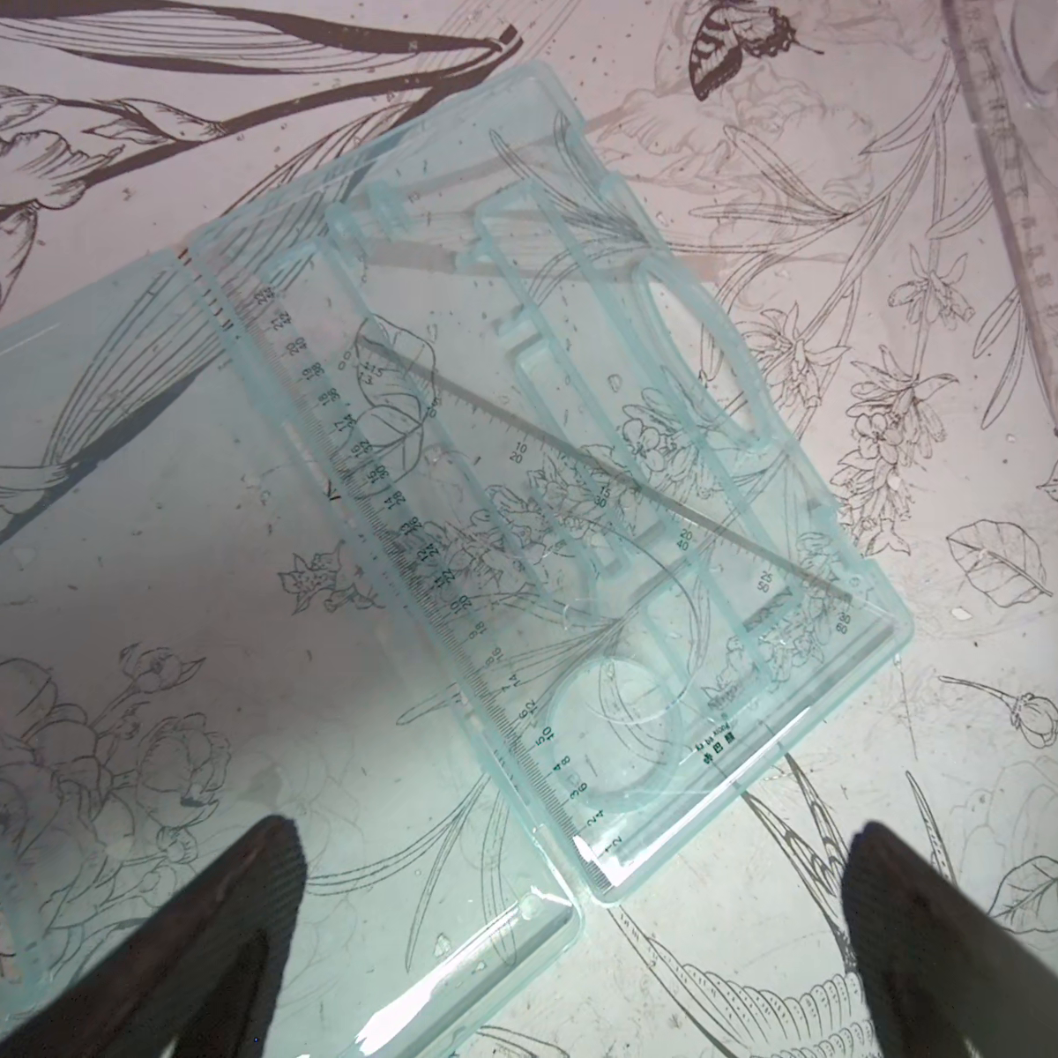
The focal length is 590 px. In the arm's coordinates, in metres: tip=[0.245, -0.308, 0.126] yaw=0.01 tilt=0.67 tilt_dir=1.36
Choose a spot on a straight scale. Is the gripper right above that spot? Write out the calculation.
Straight scale: pixel (399, 523)
Going straight down, the gripper lands at: (524, 737)
Error right in the image ~ -0.044 m
Error up in the image ~ 0.069 m
Image right, in the arm's axes = (cos(yaw), sin(yaw)) = (cos(0.01), sin(0.01)) = (1.000, 0.010)
Image up, in the arm's axes = (-sin(yaw), cos(yaw)) = (-0.010, 1.000)
Move = error right * image right + error up * image up = -0.044 * (1.000, 0.010) + 0.069 * (-0.010, 1.000) = (-0.045, 0.069) m
Target = tip + move = (0.245, -0.308) + (-0.045, 0.069) = (0.200, -0.239) m
Distance to move = sqrt((-0.045)**2 + 0.069**2) = 0.082 m
Lined up (within 0.02 m)? 0.082 >= 0.02, so no
